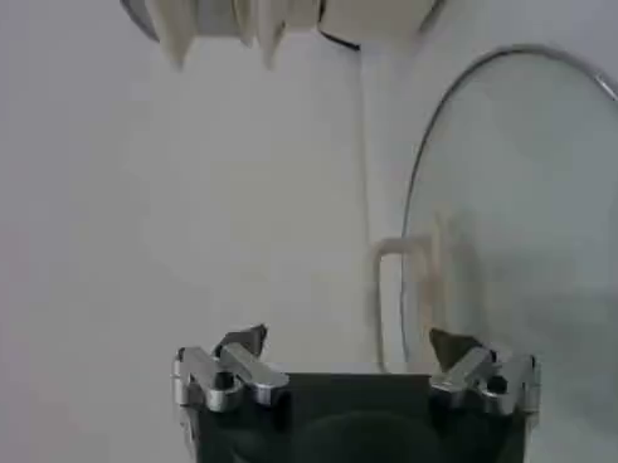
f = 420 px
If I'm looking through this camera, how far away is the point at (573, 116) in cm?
Roughly 16.9 centimeters.
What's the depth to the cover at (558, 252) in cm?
Roughly 17.9 centimeters.
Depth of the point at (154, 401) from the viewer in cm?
Roughly 51.6 centimeters.
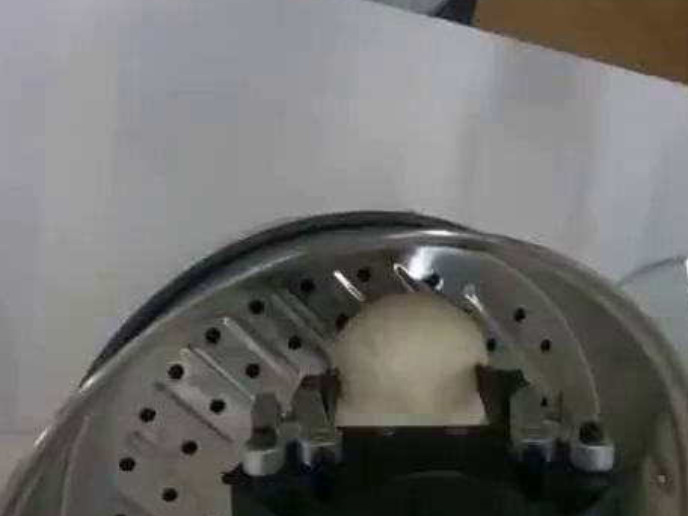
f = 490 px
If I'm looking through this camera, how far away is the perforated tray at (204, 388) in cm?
Roughly 23.0 centimeters.
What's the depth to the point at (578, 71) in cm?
Roughly 40.4 centimeters.
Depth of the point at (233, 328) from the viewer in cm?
Roughly 22.6 centimeters.
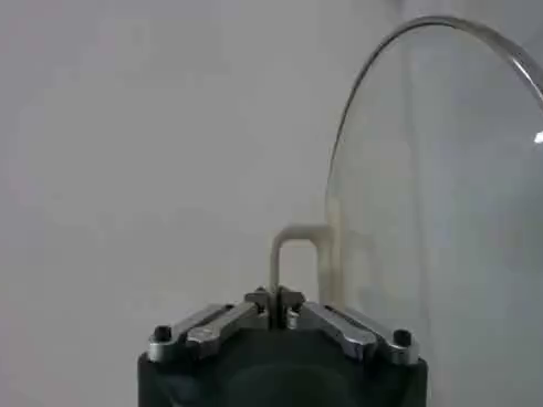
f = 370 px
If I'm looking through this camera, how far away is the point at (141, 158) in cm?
Roughly 49.8 centimeters.
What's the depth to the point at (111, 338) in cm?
Roughly 47.8 centimeters.
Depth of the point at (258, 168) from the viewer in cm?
Roughly 50.2 centimeters.
